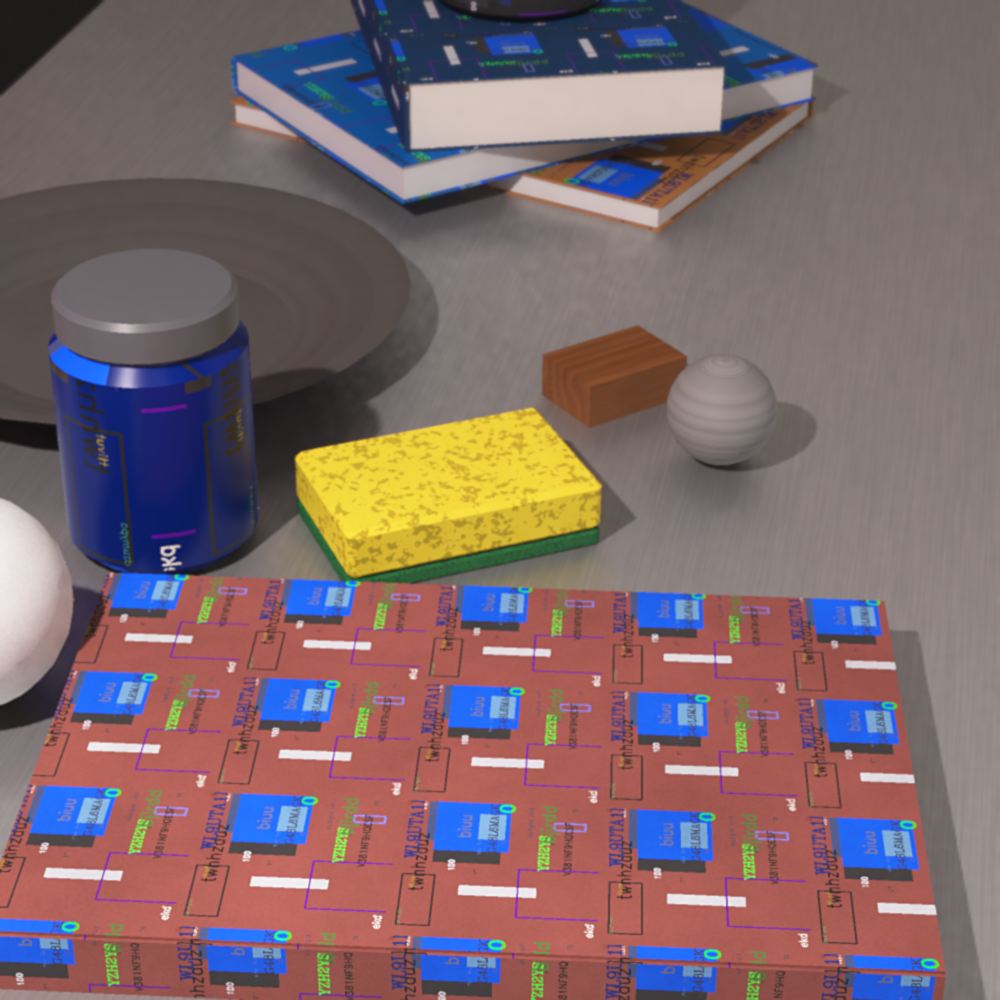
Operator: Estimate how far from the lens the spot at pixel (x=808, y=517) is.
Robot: About 0.791 metres
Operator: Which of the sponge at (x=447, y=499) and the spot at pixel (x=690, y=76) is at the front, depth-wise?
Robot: The sponge at (x=447, y=499)
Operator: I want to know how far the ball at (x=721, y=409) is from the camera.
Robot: About 0.796 metres
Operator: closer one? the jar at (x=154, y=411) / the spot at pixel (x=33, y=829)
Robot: The spot at pixel (x=33, y=829)
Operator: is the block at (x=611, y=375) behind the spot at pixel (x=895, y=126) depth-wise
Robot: No
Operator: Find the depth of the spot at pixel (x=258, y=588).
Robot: About 0.715 metres
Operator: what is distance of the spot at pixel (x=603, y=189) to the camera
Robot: About 1.005 metres
